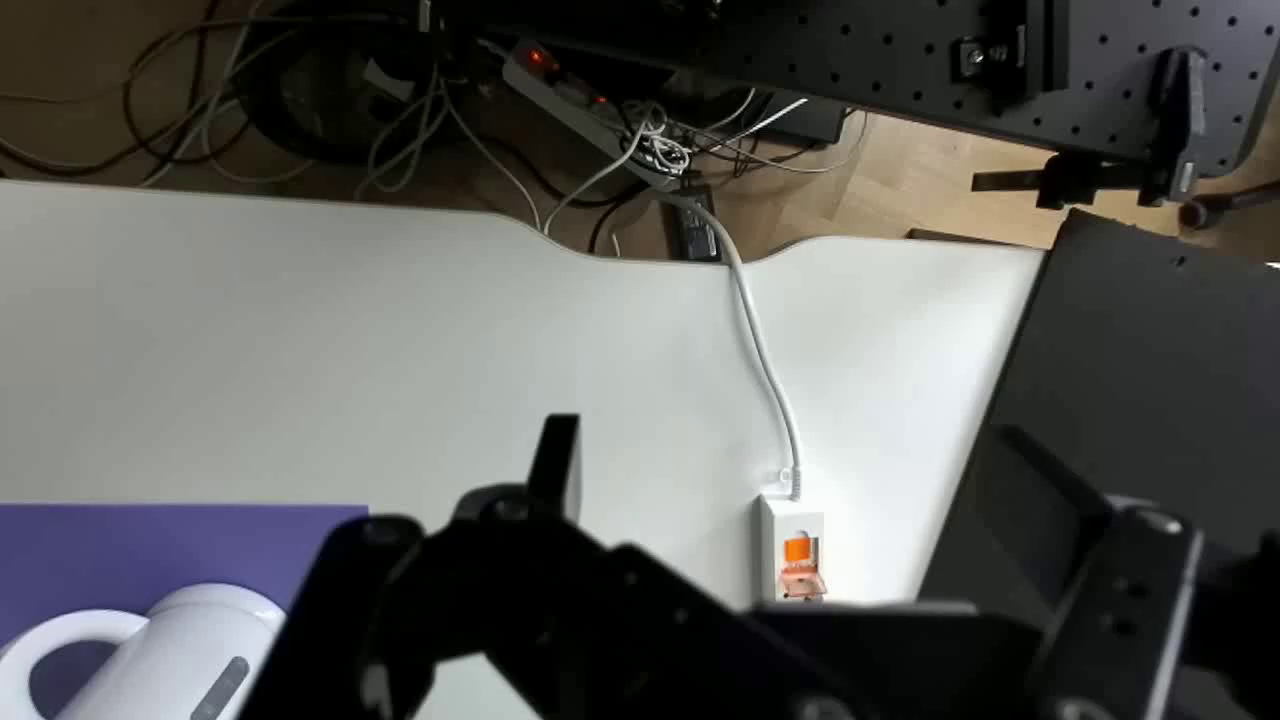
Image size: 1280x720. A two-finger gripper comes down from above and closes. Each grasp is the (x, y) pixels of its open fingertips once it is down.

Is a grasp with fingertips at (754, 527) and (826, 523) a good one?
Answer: Yes

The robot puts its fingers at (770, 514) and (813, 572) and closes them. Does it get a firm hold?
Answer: No

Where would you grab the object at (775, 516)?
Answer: [[751, 547], [831, 541]]

